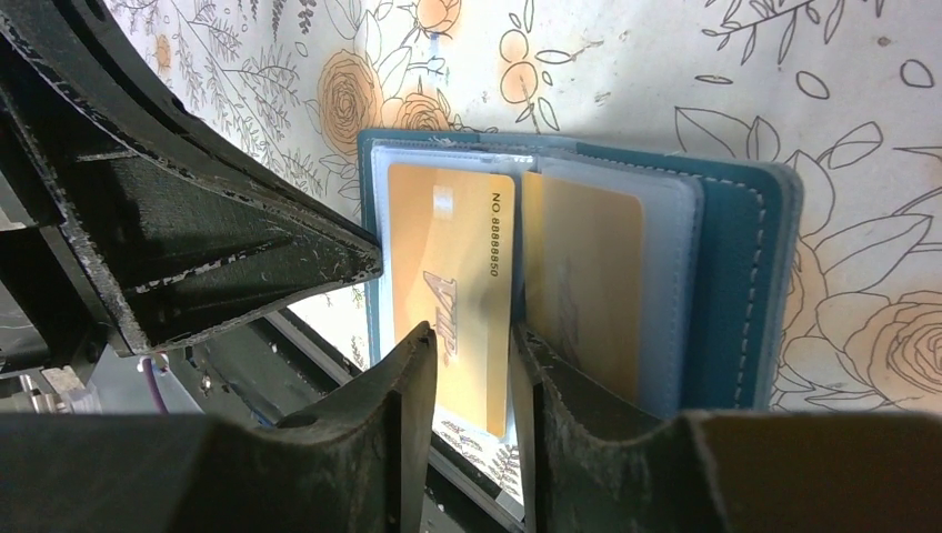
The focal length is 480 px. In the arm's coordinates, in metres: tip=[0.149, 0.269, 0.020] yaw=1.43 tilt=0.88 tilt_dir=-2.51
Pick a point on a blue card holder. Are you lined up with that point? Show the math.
Blue card holder: pixel (733, 278)
Spot straight below the gripper: (480, 327)
Gap right in the picture ~ 0.071 m
Gap up in the picture ~ 0.032 m
Picture right, in the arm's axes = (cos(yaw), sin(yaw)) = (cos(1.43), sin(1.43)) = (0.140, 0.990)
Picture up, in the arm's axes = (-sin(yaw), cos(yaw)) = (-0.990, 0.140)
Move = gap right * picture right + gap up * picture up = 0.071 * (0.140, 0.990) + 0.032 * (-0.990, 0.140) = (-0.022, 0.075) m
New position = tip + move = (0.149, 0.269) + (-0.022, 0.075) = (0.127, 0.344) m
Distance to move = sqrt((-0.022)**2 + 0.075**2) = 0.078 m
Lined up (within 0.02 m)? 0.078 >= 0.02, so no
